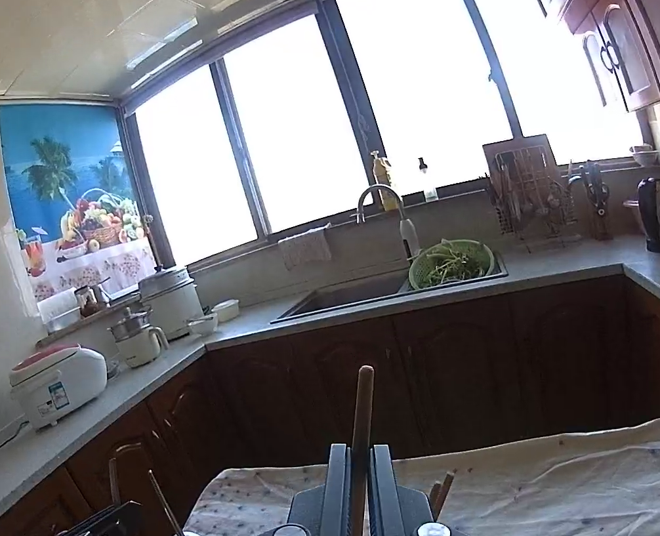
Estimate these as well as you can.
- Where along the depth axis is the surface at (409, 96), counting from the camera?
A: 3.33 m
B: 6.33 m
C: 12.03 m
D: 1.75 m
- D
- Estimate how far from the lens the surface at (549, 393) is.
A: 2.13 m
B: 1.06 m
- B
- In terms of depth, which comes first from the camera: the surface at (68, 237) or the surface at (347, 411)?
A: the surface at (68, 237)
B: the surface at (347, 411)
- B
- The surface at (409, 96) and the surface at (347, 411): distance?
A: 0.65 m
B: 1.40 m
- B
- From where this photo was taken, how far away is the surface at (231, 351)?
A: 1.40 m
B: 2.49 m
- A
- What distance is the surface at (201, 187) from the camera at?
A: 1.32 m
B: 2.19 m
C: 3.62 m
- B
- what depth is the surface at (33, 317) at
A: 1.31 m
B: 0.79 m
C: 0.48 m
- A
